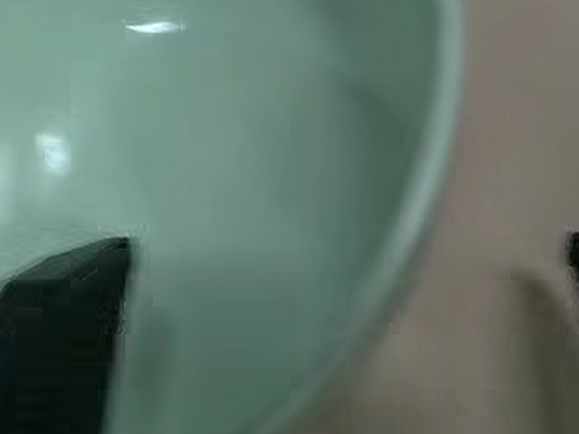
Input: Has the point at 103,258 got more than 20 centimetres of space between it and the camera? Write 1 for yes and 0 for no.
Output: 0
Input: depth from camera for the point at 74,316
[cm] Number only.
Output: 8.0
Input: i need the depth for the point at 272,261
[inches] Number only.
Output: 5.3
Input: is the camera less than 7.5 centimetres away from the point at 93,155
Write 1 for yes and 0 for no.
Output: 0
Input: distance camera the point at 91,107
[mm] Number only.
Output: 175
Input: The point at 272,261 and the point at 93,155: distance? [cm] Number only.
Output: 6.6
